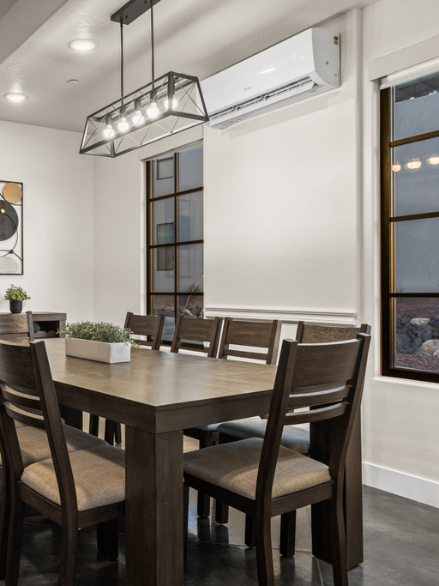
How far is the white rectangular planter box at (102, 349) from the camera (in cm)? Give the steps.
Edge pixels: (65, 348), (131, 354)
True span ≈ 29.0 cm
Span in the image = √((131 - 65)² + (354 - 348)²) = 66 px
Focal length ≈ 560 px
Depth = focal length · true span / span in the image = 560 · 29.0 / 66 = 246.1 cm
